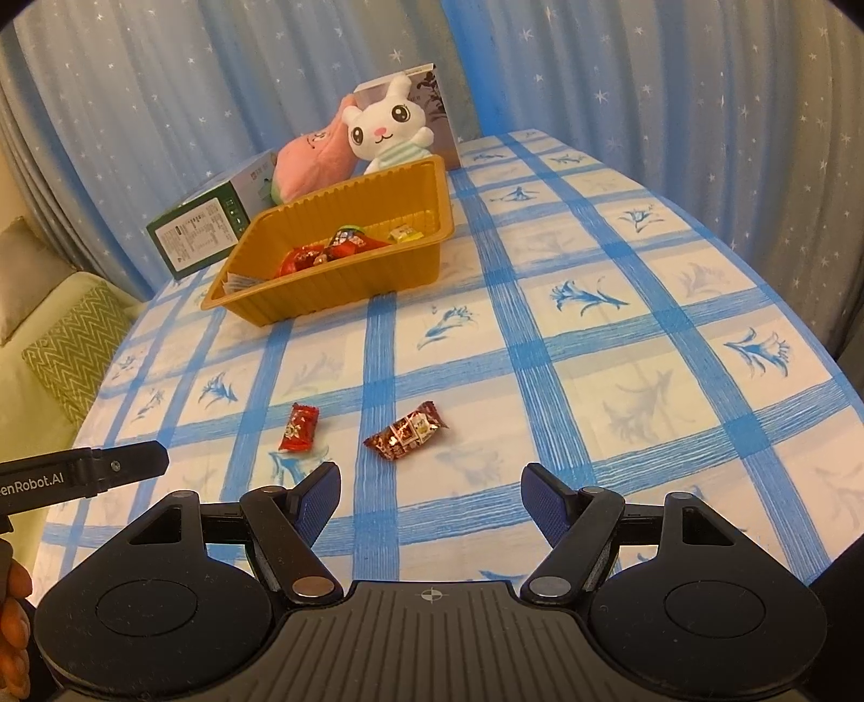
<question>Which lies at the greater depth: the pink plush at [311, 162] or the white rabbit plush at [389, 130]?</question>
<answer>pink plush</answer>
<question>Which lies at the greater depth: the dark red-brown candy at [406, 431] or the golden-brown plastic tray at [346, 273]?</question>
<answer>golden-brown plastic tray</answer>
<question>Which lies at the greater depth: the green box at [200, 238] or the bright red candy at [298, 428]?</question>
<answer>green box</answer>
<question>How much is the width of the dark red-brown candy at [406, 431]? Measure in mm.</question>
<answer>22</answer>
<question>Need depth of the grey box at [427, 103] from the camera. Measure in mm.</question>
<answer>535</answer>
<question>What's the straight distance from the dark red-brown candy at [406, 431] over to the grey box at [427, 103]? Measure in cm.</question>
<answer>54.0</answer>
